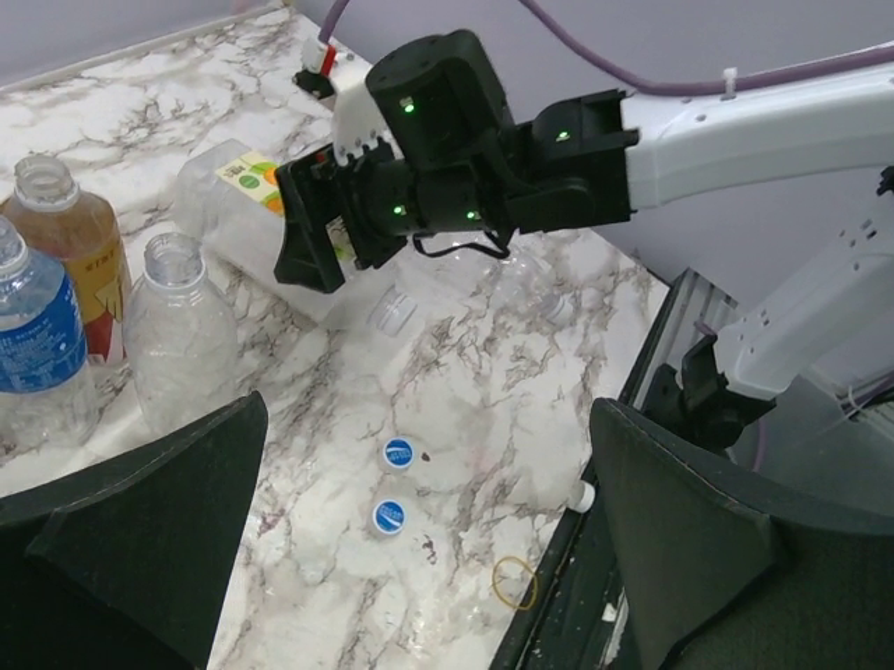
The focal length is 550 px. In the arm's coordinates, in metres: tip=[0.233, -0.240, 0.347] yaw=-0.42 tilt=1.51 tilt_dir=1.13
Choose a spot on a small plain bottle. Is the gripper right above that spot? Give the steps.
Small plain bottle: pixel (182, 345)
Where the gripper would land: (293, 619)
Gap right in the image ≈ -0.101 m
Gap up in the image ≈ 0.116 m
Image right, in the arm's axes = (cos(yaw), sin(yaw)) = (cos(-0.42), sin(-0.42)) = (0.913, -0.408)
Image up, in the arm's axes = (-sin(yaw), cos(yaw)) = (0.408, 0.913)
Move = gap right × image right + gap up × image up = -0.101 × (0.913, -0.408) + 0.116 × (0.408, 0.913) = (-0.045, 0.147) m
Goal = tip + move = (0.233, -0.240) + (-0.045, 0.147) = (0.188, -0.093) m
Distance to move = √((-0.045)² + 0.147²) = 0.154 m
Lined up (within 0.02 m)? 0.154 ≥ 0.02, so no
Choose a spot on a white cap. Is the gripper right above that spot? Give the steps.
White cap: pixel (581, 496)
Where the gripper would land: (293, 619)
Gap right in the image ≈ 0.258 m
Gap up in the image ≈ 0.125 m
Image right, in the arm's axes = (cos(yaw), sin(yaw)) = (cos(-0.42), sin(-0.42)) = (0.913, -0.408)
Image up, in the arm's axes = (-sin(yaw), cos(yaw)) = (0.408, 0.913)
Move = gap right × image right + gap up × image up = 0.258 × (0.913, -0.408) + 0.125 × (0.408, 0.913) = (0.287, 0.009) m
Goal = tip + move = (0.233, -0.240) + (0.287, 0.009) = (0.520, -0.231) m
Distance to move = √(0.287² + 0.009²) = 0.287 m
Lined up (within 0.02 m)? 0.287 ≥ 0.02, so no
